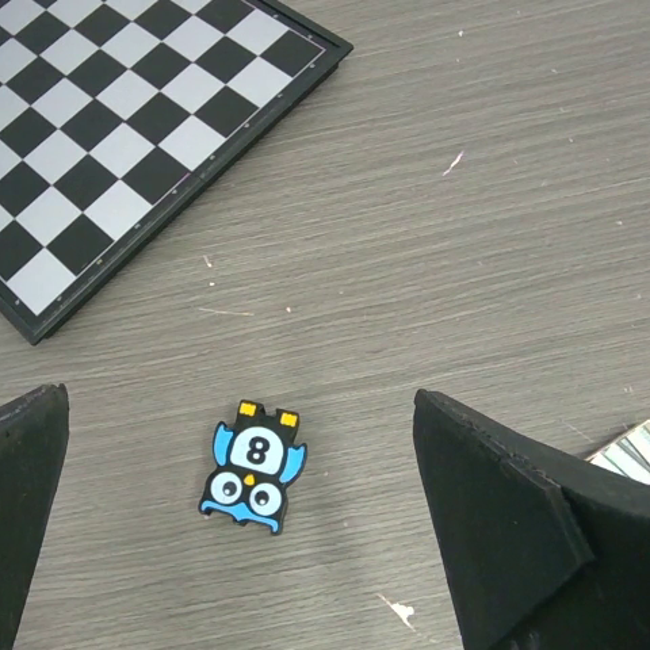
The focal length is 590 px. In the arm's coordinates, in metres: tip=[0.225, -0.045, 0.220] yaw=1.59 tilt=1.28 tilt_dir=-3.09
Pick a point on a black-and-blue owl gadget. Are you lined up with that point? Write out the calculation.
Black-and-blue owl gadget: at (259, 459)
Going straight down, the gripper lands at: (280, 495)
Offset right in the image ≈ -0.012 m
Offset up in the image ≈ 0.020 m
Image right, in the arm's axes = (cos(yaw), sin(yaw)) = (cos(1.59), sin(1.59)) = (-0.019, 1.000)
Image up, in the arm's axes = (-sin(yaw), cos(yaw)) = (-1.000, -0.019)
Move = offset right × image right + offset up × image up = -0.012 × (-0.019, 1.000) + 0.020 × (-1.000, -0.019) = (-0.020, -0.012) m
Target = tip + move = (0.225, -0.045) + (-0.020, -0.012) = (0.205, -0.057) m
Distance to move = √((-0.020)² + (-0.012)²) = 0.023 m
Lined up (within 0.02 m)? 0.023 ≥ 0.02, so no
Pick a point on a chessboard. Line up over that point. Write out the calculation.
Chessboard: at (44, 118)
Going straight down, the gripper lands at: (280, 495)
Offset right in the image ≈ -0.172 m
Offset up in the image ≈ 0.274 m
Image right, in the arm's axes = (cos(yaw), sin(yaw)) = (cos(1.59), sin(1.59)) = (-0.019, 1.000)
Image up, in the arm's axes = (-sin(yaw), cos(yaw)) = (-1.000, -0.019)
Move = offset right × image right + offset up × image up = -0.172 × (-0.019, 1.000) + 0.274 × (-1.000, -0.019) = (-0.271, -0.177) m
Target = tip + move = (0.225, -0.045) + (-0.271, -0.177) = (-0.046, -0.222) m
Distance to move = √((-0.271)² + (-0.177)²) = 0.324 m
Lined up before moving (within 0.02 m)? 0.324 ≥ 0.02, so no
